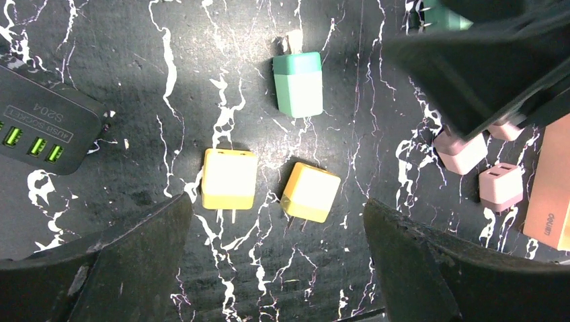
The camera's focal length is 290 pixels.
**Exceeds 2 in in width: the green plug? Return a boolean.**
False

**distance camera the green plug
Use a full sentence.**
The depth of the green plug is 8.2 in.

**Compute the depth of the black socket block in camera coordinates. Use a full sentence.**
In this image, the depth of the black socket block is roughly 6.9 in.

